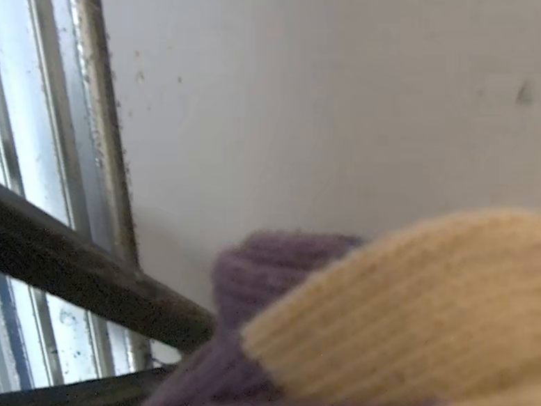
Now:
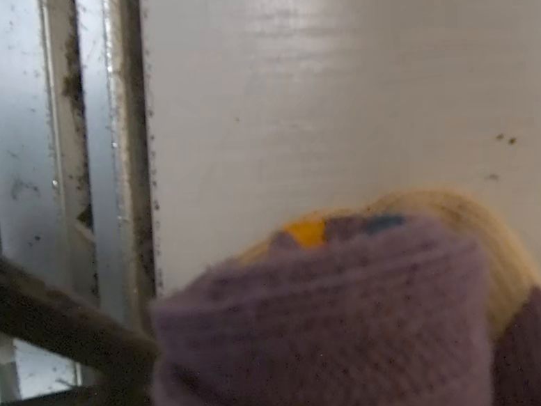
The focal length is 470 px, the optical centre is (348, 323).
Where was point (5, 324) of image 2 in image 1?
moved
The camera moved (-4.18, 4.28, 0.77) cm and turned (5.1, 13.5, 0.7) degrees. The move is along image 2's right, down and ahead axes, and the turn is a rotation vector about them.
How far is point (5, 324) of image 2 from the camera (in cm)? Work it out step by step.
Same point in image 1: it moved, so can't triangulate
Estimated depth ≈ 8.7 cm
